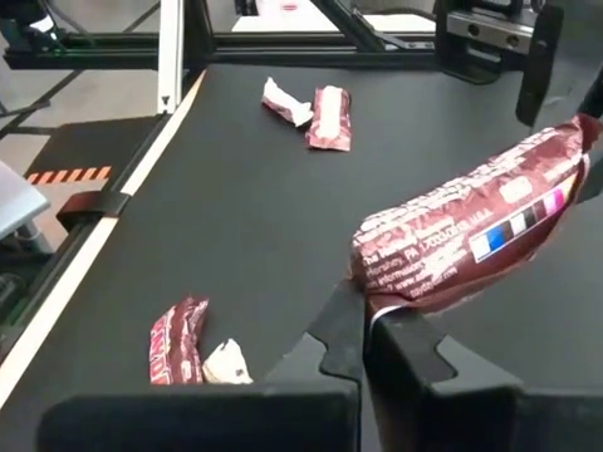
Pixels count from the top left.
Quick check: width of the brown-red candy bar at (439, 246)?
2.7 cm

